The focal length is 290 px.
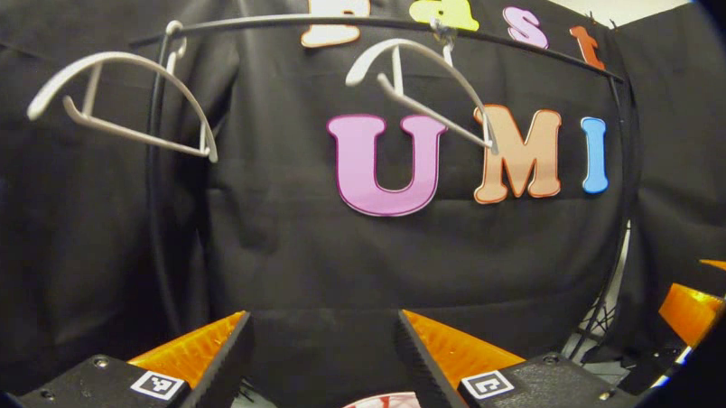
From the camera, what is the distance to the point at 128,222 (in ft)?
1.154

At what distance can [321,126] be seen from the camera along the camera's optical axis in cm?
67.6

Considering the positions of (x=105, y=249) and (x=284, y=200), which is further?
(x=284, y=200)

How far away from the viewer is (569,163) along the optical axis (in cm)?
72.7

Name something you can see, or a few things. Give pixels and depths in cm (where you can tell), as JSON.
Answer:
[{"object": "hangers", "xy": [127, 99]}, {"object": "black rail", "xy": [290, 18], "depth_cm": 26.3}]

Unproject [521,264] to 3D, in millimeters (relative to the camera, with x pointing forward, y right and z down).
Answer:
(757, 478, 212)

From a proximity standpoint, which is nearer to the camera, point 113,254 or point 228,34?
point 113,254

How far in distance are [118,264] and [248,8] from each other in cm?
84.1

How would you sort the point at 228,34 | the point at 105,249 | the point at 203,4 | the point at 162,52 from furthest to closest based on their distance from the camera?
the point at 228,34
the point at 203,4
the point at 105,249
the point at 162,52

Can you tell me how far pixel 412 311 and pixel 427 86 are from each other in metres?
0.682

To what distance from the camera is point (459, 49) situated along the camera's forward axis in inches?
26.60

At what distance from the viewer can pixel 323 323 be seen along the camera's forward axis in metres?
0.722

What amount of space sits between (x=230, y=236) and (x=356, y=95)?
1.676 feet

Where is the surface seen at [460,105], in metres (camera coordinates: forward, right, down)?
(0.688, 0.265, -0.287)

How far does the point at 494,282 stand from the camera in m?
0.751

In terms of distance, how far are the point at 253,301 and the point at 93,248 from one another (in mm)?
475

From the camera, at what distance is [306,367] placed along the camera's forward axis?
729 mm

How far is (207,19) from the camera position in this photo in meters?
0.491
